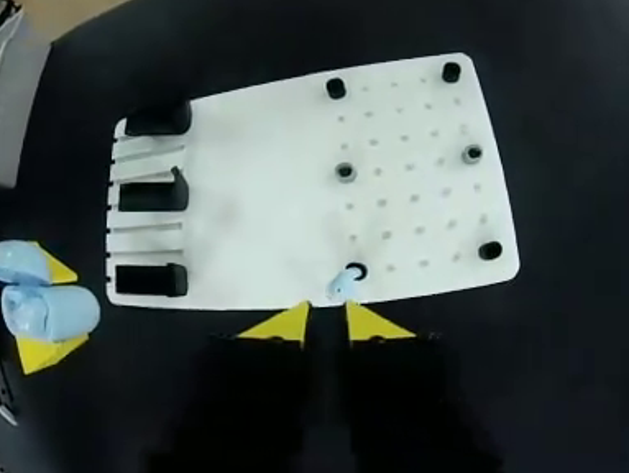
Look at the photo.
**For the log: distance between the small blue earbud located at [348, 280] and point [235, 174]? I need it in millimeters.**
Between the small blue earbud located at [348, 280] and point [235, 174], the distance is 104 millimetres.

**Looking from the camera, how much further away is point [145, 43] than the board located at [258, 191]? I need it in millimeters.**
From the viewpoint, point [145, 43] is farther than the board located at [258, 191] by approximately 55 millimetres.

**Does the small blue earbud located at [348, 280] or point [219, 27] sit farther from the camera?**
Comparing the small blue earbud located at [348, 280] with point [219, 27], the object at greater depth is point [219, 27].

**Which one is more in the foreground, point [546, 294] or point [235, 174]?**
Out of point [546, 294] and point [235, 174], closest to the camera is point [546, 294].

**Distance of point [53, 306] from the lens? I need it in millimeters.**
Point [53, 306] is at a depth of 107 millimetres.

